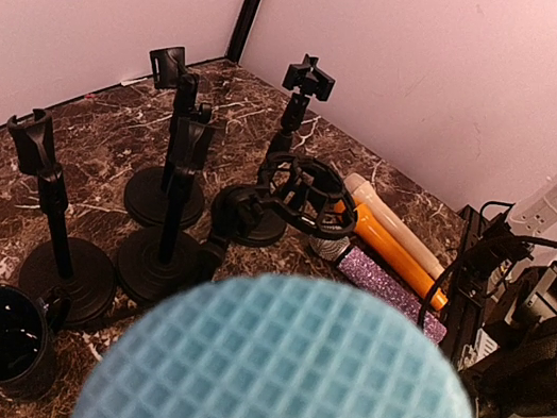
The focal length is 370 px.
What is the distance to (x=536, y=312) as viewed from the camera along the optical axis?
0.780 feet

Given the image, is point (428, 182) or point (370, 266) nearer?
point (370, 266)

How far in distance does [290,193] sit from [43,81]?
0.494 m

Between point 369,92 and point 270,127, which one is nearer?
point 270,127

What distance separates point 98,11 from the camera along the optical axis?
51.2cm

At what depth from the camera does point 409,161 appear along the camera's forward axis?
0.836m

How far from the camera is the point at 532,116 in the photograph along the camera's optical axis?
628mm

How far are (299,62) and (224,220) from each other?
72.0 cm

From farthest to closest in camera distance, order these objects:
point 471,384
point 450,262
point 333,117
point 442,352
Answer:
1. point 333,117
2. point 450,262
3. point 442,352
4. point 471,384

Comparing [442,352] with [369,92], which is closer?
[442,352]

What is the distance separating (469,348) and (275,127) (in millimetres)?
539

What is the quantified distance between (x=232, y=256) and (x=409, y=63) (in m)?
0.582

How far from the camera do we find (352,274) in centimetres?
49.1

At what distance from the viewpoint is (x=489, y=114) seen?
2.234 ft

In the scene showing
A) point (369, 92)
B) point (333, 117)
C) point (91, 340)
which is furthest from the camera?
point (333, 117)

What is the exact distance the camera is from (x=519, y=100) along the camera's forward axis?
24.83 inches

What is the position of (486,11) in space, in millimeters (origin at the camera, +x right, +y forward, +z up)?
(429, 584, 395)

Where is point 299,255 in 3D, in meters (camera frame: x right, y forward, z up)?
(0.029, 0.507, -0.065)

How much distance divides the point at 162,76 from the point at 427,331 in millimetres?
457

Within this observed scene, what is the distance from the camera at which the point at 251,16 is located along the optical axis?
0.863 metres

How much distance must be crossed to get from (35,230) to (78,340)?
15.4 centimetres

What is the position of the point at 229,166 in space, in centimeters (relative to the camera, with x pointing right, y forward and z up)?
(-8.0, 58.4, 6.9)

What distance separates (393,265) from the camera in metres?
0.540
